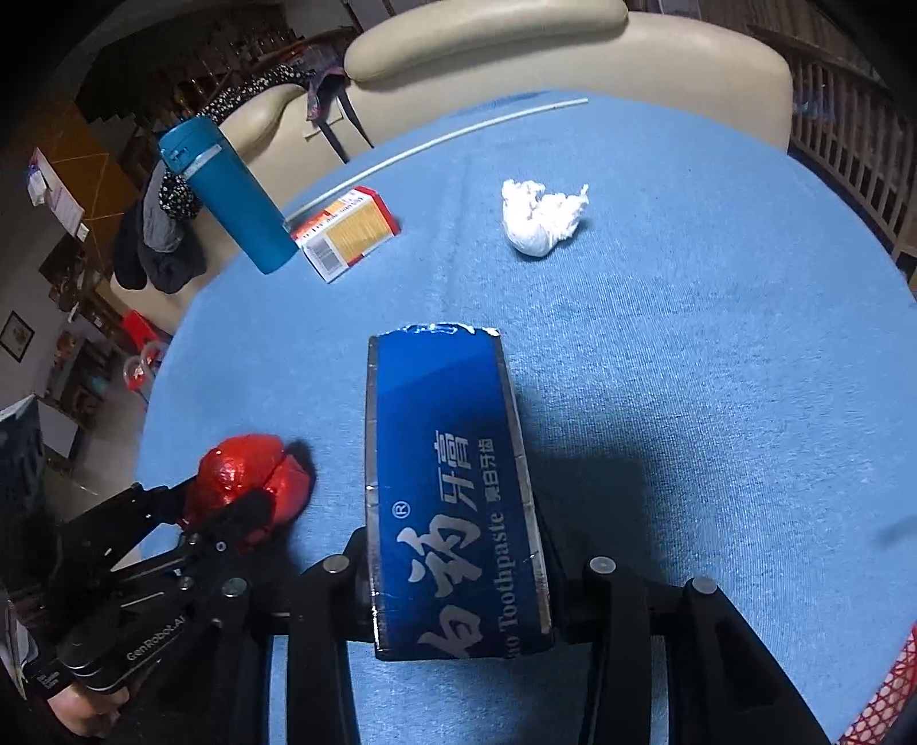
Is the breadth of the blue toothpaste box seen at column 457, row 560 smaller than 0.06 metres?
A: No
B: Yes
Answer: B
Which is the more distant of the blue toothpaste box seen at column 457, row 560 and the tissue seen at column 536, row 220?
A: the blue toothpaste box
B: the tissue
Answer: B
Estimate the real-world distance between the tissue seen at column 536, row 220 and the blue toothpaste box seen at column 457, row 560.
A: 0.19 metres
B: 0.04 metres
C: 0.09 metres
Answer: A
